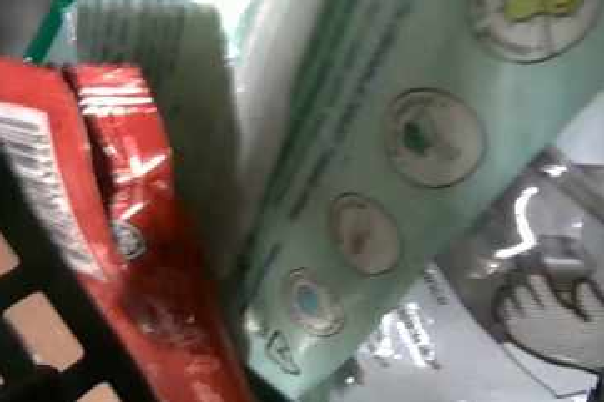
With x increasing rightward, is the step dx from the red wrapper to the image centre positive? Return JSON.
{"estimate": "yes"}

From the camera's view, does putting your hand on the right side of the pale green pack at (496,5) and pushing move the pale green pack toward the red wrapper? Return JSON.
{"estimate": "yes"}

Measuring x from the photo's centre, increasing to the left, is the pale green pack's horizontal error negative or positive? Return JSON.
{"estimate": "negative"}

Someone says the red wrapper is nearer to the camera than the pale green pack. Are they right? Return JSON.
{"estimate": "no"}

